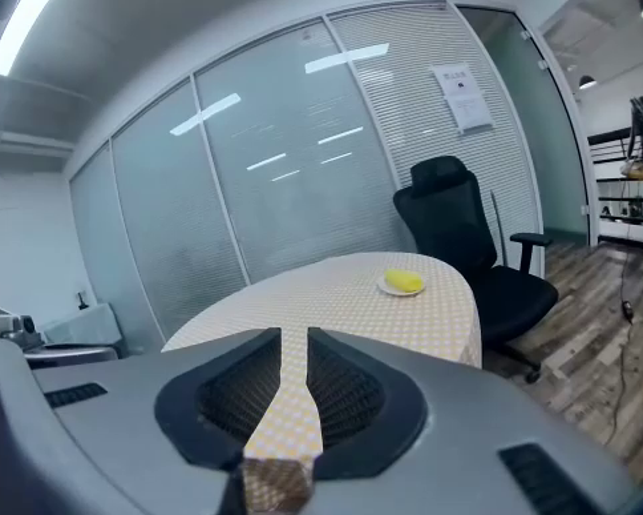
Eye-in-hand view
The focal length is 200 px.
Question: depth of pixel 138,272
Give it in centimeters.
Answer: 134.7

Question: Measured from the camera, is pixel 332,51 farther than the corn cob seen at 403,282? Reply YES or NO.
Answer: YES

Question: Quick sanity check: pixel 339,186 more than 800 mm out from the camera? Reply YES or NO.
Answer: YES

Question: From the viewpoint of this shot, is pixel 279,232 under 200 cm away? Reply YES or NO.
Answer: YES

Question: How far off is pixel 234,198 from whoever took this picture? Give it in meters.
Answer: 1.187

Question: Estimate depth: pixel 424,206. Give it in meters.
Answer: 1.014

